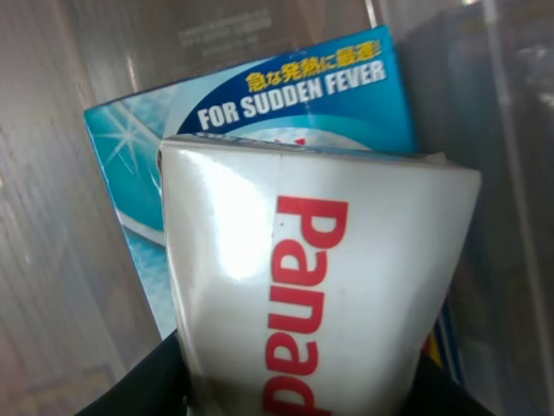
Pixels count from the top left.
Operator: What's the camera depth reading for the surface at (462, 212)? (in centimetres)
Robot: Roughly 6.0 centimetres.
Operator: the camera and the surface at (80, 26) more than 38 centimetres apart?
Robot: No.
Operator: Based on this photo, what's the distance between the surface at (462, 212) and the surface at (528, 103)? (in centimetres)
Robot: Roughly 14.3 centimetres.
